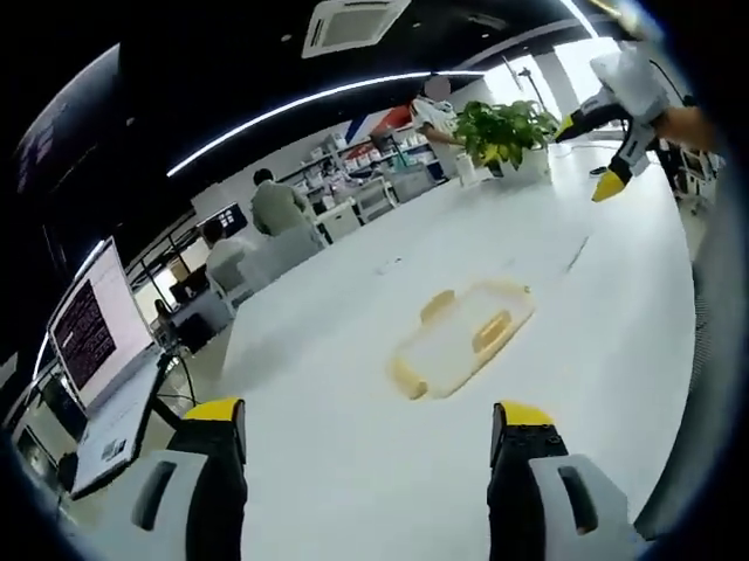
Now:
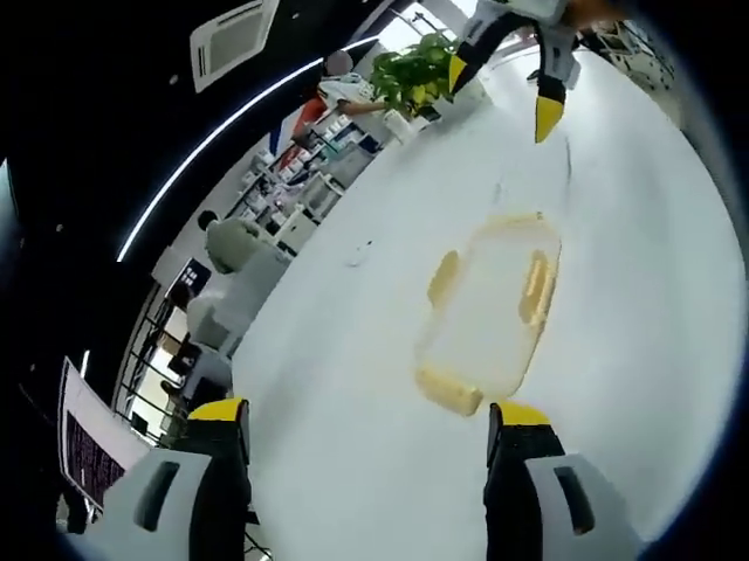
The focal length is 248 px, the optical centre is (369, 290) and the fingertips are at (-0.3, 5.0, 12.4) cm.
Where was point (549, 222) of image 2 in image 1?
[531, 296]
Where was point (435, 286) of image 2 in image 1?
[429, 309]
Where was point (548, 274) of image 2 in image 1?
[507, 328]
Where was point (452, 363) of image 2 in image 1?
[417, 363]
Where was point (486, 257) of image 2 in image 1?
[474, 303]
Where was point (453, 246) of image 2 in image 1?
[454, 287]
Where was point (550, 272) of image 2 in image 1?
[510, 328]
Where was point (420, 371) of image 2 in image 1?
[393, 361]
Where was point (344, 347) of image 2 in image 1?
[344, 329]
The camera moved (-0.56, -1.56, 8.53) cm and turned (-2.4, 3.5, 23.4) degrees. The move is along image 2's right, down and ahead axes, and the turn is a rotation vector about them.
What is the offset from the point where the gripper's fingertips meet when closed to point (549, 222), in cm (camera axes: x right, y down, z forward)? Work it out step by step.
In image 1: (531, 296)
Lens distortion: too large to triangulate
Depth by eye ≈ 19.7 cm
Right of the camera ≈ 18.4 cm
Down from the camera ≈ -6.9 cm
From the fingertips = (right, down, depth) - fingertips = (18.4, -6.9, 19.7) - (-0.3, 5.0, 12.4) = (18.7, -11.9, 7.3) cm
Would the fingertips close on that exact spot? no
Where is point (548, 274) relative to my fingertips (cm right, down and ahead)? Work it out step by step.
In image 1: (507, 328)
Lens distortion: too large to triangulate
Depth by eye ≈ 16.2 cm
Right of the camera ≈ 14.5 cm
Down from the camera ≈ -1.3 cm
From the fingertips = (right, down, depth) - fingertips = (14.5, -1.3, 16.2) - (-0.3, 5.0, 12.4) = (14.8, -6.3, 3.8) cm
Would the fingertips close on that exact spot? no
